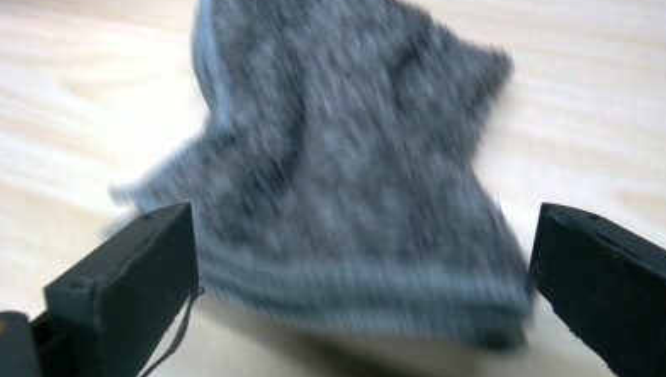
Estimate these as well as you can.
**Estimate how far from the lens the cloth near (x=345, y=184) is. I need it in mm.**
Close to 124 millimeters.

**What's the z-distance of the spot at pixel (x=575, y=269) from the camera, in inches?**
About 3.1 inches.

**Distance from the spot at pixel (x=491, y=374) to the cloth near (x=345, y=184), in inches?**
2.9 inches or so.

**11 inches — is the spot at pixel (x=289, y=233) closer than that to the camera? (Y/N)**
Y.

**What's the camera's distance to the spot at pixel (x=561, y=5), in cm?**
Approximately 20.0 centimeters.

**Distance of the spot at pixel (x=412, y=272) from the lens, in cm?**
Its depth is about 10.2 centimeters.

